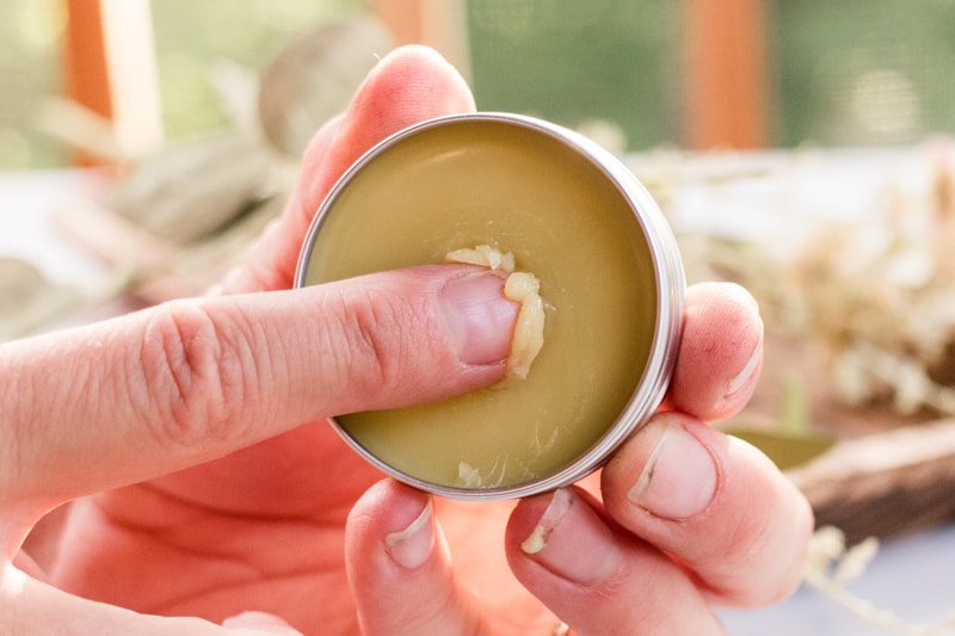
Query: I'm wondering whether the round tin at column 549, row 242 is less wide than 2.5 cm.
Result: No
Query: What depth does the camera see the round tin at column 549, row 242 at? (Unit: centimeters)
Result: 20.3 cm
